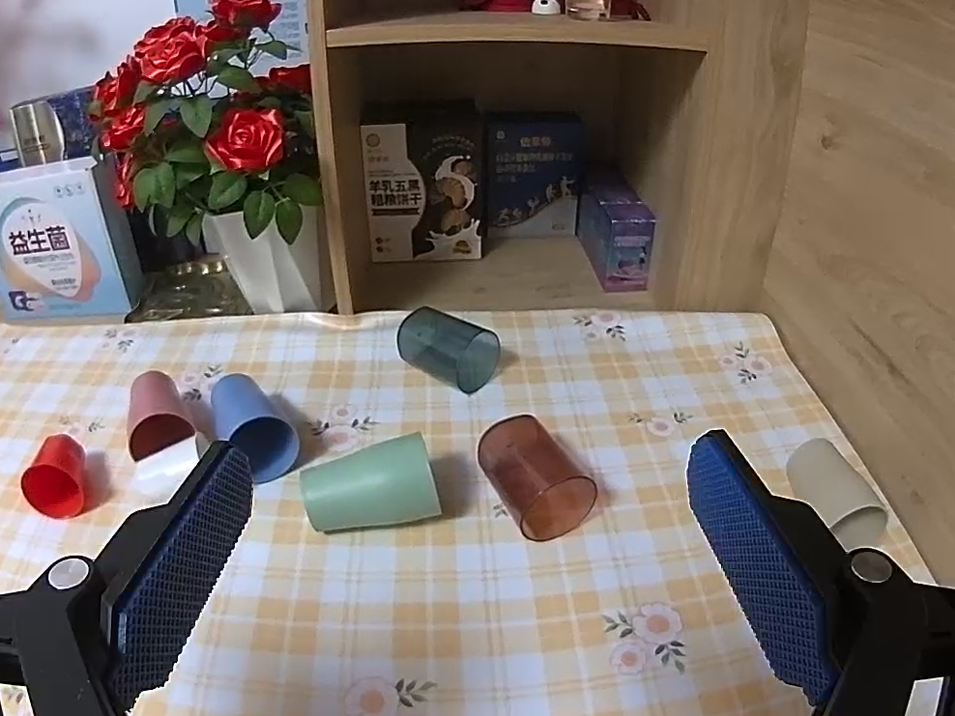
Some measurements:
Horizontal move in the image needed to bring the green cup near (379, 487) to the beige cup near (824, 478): right.
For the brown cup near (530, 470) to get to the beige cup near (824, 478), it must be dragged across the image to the right.
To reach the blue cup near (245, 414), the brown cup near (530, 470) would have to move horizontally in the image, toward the left.
